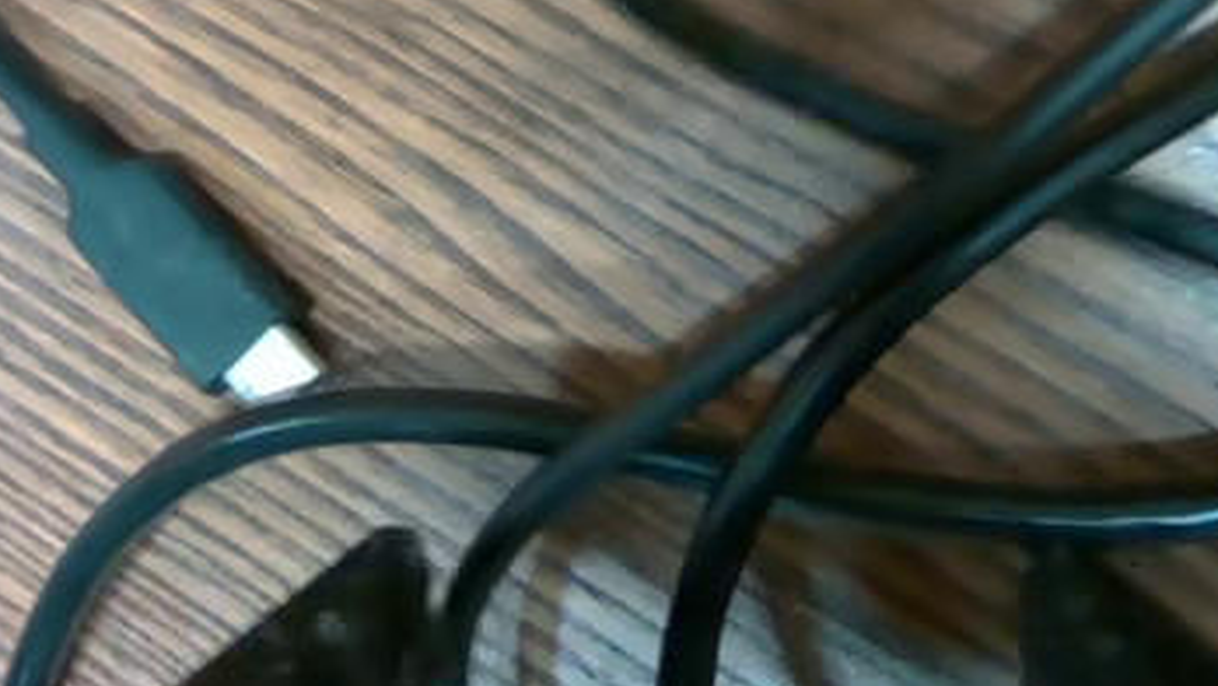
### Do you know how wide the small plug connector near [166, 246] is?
~0.5 inches

